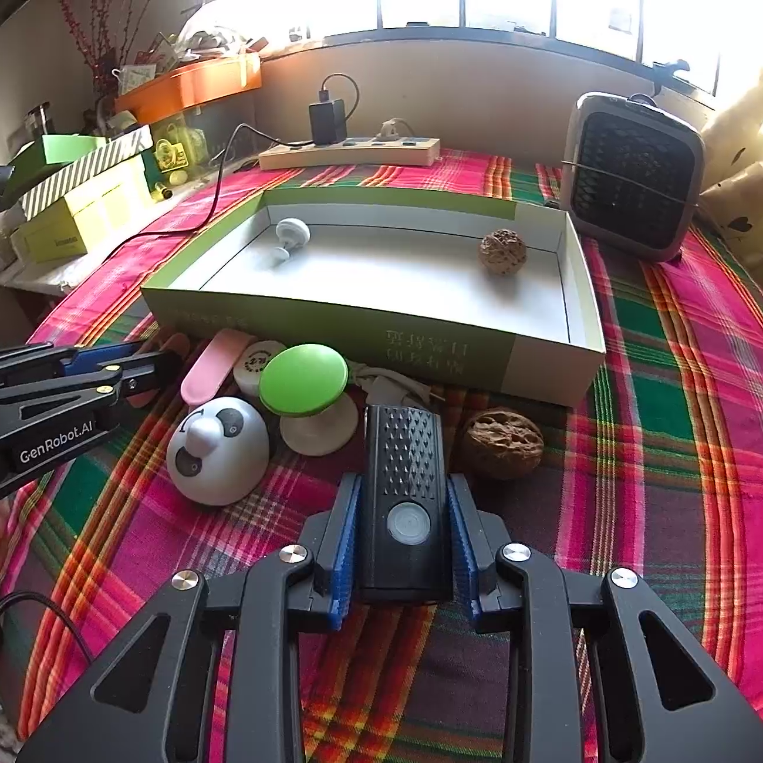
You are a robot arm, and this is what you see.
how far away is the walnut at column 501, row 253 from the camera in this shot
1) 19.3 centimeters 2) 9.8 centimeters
1)
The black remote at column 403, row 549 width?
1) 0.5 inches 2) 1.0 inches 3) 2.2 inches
2)
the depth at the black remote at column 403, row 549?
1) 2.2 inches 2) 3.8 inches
2)
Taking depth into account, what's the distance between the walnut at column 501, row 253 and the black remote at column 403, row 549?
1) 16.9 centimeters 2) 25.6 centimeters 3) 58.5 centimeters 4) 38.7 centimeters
1)
